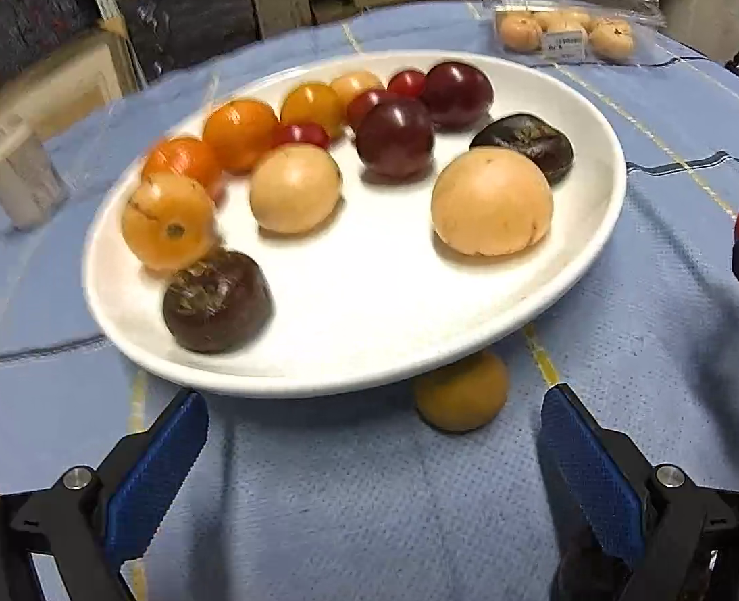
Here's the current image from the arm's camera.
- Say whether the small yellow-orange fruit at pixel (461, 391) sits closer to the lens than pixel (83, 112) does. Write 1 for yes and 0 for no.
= 1
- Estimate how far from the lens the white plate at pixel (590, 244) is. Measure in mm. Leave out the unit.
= 106
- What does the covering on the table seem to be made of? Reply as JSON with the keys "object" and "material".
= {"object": "table covering", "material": "fabric"}
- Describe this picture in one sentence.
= A two-fingered gripper with blue pads is over a blue cloth, facing a white plate of round orange, peach, red and dark purple produce, with one more piece by the plate's near edge and a clear pack of similar items behind.
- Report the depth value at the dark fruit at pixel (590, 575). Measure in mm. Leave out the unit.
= 85
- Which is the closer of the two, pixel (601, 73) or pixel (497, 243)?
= pixel (497, 243)
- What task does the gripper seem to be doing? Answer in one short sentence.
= It seems to be picking up or sorting pieces of produce.
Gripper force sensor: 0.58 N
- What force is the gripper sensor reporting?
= 0.58 N
